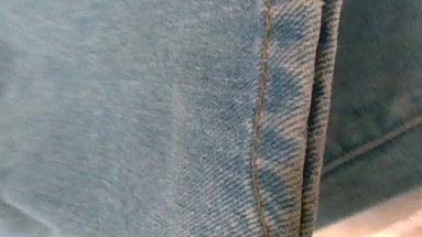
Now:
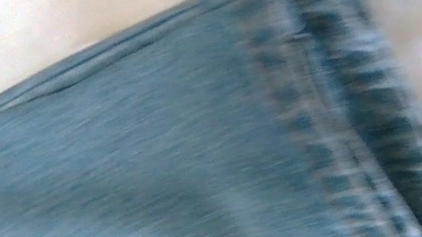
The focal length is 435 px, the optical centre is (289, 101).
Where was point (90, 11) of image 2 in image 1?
out of view
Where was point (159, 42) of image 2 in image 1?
out of view
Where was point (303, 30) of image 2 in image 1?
out of view
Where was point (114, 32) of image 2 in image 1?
out of view
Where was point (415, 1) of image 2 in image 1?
out of view
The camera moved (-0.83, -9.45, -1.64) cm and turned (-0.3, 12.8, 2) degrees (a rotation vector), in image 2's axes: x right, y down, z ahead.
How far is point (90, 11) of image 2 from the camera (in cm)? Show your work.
In image 1: out of view, so can't triangulate
Depth by eye ≈ 15.9 cm
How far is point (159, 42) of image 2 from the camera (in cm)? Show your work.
In image 1: out of view, so can't triangulate
Depth by eye ≈ 16.0 cm
